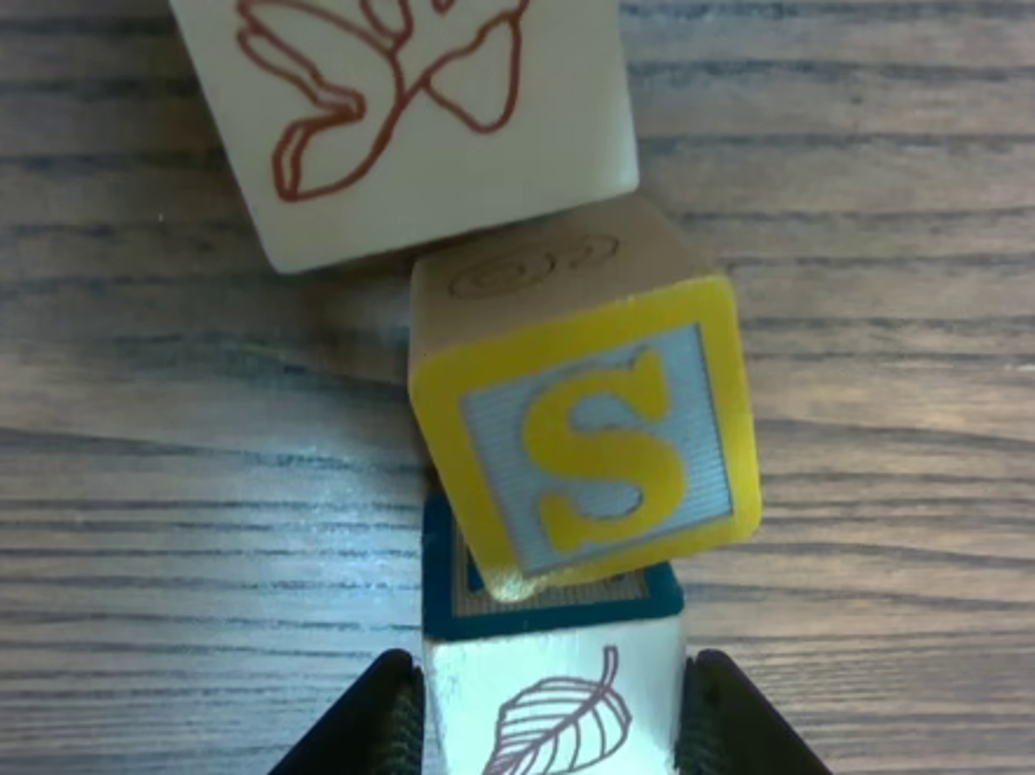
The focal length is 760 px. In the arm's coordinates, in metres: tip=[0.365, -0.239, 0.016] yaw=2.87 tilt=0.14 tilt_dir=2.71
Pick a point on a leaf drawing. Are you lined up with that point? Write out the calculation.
Leaf drawing: at (565, 722)
Going straight down, the gripper lands at: (536, 692)
Error right in the image ≈ 0.003 m
Error up in the image ≈ 0.002 m
Image right, in the arm's axes = (cos(yaw), sin(yaw)) = (cos(2.87), sin(2.87)) = (-0.963, 0.268)
Image up, in the arm's axes = (-sin(yaw), cos(yaw)) = (-0.268, -0.963)
Move = error right × image right + error up × image up = 0.003 × (-0.963, 0.268) + 0.002 × (-0.268, -0.963) = (-0.003, -0.001) m
Goal = tip + move = (0.365, -0.239) + (-0.003, -0.001) = (0.362, -0.240) m
Distance to move = √((-0.003)² + (-0.001)²) = 0.003 m
Lined up (within 0.02 m)? 0.003 < 0.02, so yes
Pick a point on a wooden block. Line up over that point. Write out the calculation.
Wooden block: at (425, 118)
Going straight down, the gripper lands at: (536, 692)
Error right in the image ≈ -0.010 m
Error up in the image ≈ 0.068 m
Image right, in the arm's axes = (cos(yaw), sin(yaw)) = (cos(2.87), sin(2.87)) = (-0.963, 0.268)
Image up, in the arm's axes = (-sin(yaw), cos(yaw)) = (-0.268, -0.963)
Move = error right × image right + error up × image up = -0.010 × (-0.963, 0.268) + 0.068 × (-0.268, -0.963) = (-0.009, -0.068) m
Goal = tip + move = (0.365, -0.239) + (-0.009, -0.068) = (0.356, -0.307) m
Distance to move = √((-0.009)² + (-0.068)²) = 0.069 m
Already lined up (within 0.02 m)? 0.069 ≥ 0.02, so no
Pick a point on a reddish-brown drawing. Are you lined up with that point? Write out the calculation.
Reddish-brown drawing: at (434, 47)
Going straight down, the gripper lands at: (536, 692)
Error right in the image ≈ -0.009 m
Error up in the image ≈ 0.072 m
Image right, in the arm's axes = (cos(yaw), sin(yaw)) = (cos(2.87), sin(2.87)) = (-0.963, 0.268)
Image up, in the arm's axes = (-sin(yaw), cos(yaw)) = (-0.268, -0.963)
Move = error right × image right + error up × image up = -0.009 × (-0.963, 0.268) + 0.072 × (-0.268, -0.963) = (-0.011, -0.072) m
Goal = tip + move = (0.365, -0.239) + (-0.011, -0.072) = (0.354, -0.311) m
Distance to move = √((-0.011)² + (-0.072)²) = 0.073 m
Lined up (within 0.02 m)? 0.073 ≥ 0.02, so no
